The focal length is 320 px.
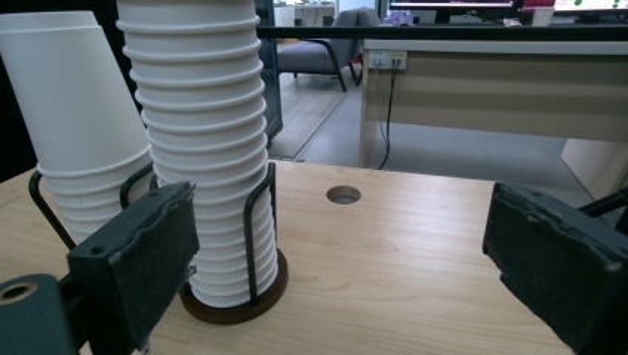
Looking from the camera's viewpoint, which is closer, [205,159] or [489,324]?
[205,159]

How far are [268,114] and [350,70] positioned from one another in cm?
203.3

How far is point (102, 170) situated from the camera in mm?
246

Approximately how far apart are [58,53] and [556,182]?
212.4 centimetres

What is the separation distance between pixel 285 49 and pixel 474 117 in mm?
2428

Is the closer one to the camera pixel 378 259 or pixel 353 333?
pixel 353 333

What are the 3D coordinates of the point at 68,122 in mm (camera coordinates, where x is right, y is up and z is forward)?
(-177, 40, 231)

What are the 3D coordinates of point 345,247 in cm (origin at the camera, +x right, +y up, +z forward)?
(3.8, -8.1, 36.9)

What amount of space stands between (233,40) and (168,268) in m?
0.152

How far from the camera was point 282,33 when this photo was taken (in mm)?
1190

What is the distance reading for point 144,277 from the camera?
0.222 ft

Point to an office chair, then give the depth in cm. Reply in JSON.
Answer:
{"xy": [314, 56], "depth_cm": 328.3}

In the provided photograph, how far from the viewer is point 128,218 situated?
0.073 meters

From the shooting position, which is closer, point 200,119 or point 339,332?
point 200,119

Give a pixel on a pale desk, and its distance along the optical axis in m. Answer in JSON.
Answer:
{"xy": [502, 82], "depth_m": 1.411}

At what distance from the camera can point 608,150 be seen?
5.076 ft

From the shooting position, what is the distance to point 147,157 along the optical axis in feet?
0.900

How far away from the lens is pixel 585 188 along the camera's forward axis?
167.7 cm

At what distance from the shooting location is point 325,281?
32.5 cm
